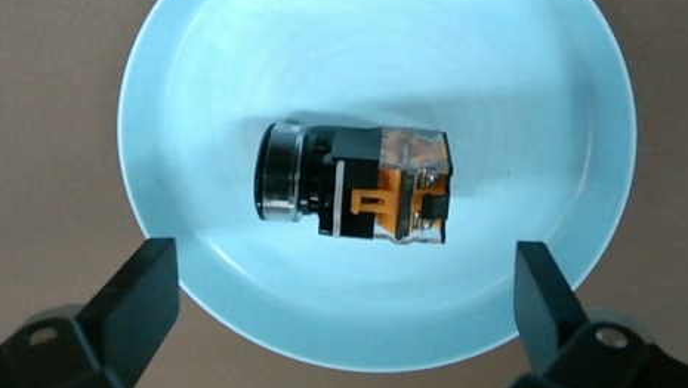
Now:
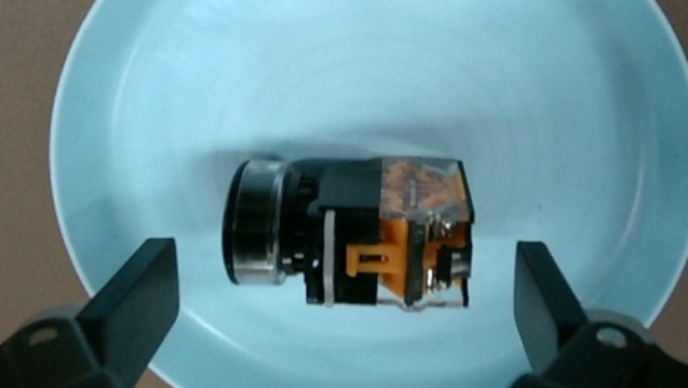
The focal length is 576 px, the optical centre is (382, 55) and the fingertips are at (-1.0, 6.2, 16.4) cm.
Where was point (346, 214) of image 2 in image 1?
[353, 165]
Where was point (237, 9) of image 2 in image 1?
[272, 2]
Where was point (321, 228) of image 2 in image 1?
[333, 175]
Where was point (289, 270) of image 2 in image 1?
[305, 210]
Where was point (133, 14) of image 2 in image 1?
[191, 2]
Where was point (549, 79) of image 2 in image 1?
[518, 70]
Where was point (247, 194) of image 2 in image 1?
[275, 148]
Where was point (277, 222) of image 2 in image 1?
[298, 171]
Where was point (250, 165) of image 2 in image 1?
[277, 126]
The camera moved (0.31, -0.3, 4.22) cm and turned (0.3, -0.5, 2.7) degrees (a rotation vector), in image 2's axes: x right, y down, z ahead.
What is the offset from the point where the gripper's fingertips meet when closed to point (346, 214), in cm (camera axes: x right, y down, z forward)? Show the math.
Match in image 1: (353, 165)
Lens distortion: small
Corrected for the turn = (353, 165) rotated by (-0.3, 0.5, -2.7) degrees = (363, 169)
Disparity in y = 169 - 214 = -45 px
Pixels from centre = 169 - 55 = 114 px
Depth = (focal length · move down - pixels from centre · move ahead) / disparity = (576 · (-0.3) - 114 · 4.22) / (-45) = (-172.8 - 481.08) / (-45) = -653.88 / (-45) = 14.5 cm
Right of the camera = (x - centre x) · depth / focal length = (346 - 382) · 14.5 / 576 = -0.9 cm
Down from the camera = (y - centre y) · depth / focal length = (214 - 55) · 14.5 / 576 = 4.0 cm
Offset = (right, down, depth) - fingertips = (-0.9, 4.0, 14.5) - (-1.0, 6.2, 16.4) = (0.1, -2.2, -1.9) cm
If I closed now, would that point be between the fingertips? no
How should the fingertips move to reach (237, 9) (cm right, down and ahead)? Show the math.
Match in image 1: (272, 2)
Lens distortion: small
Corrected for the turn = (272, 2) rotated by (-0.3, 0.5, -2.7) degrees = (275, 10)
Disparity in x = 275 - 237 = 38 px
Pixels from centre = 275 - 382 = -107 px
Depth = (focal length · move right - pixels from centre · move ahead) / disparity = (576 · 0.31 - (-107) · 4.22) / 38 = (178.56 - (-451.54)) / 38 = 630.1 / 38 = 16.6 cm
Right of the camera = (x - centre x) · depth / focal length = (237 - 382) · 16.6 / 576 = -4.2 cm
Down from the camera = (y - centre y) · depth / focal length = (9 - 55) · 16.6 / 576 = -1.3 cm
Offset = (right, down, depth) - fingertips = (-4.2, -1.3, 16.6) - (-1.0, 6.2, 16.4) = (-3.2, -7.5, 0.2) cm
If I closed now, would that point be between the fingertips? no
